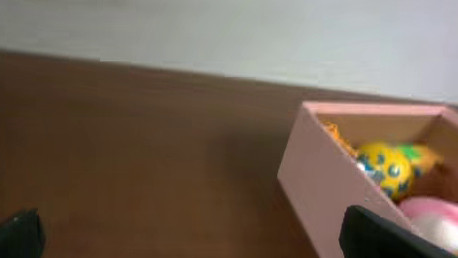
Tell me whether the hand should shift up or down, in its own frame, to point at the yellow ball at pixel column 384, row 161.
Down.
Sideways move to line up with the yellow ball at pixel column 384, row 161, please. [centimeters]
Right: 20.1 cm.
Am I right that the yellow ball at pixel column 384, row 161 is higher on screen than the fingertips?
Yes.
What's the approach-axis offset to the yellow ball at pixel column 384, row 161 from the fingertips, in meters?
0.205 m.
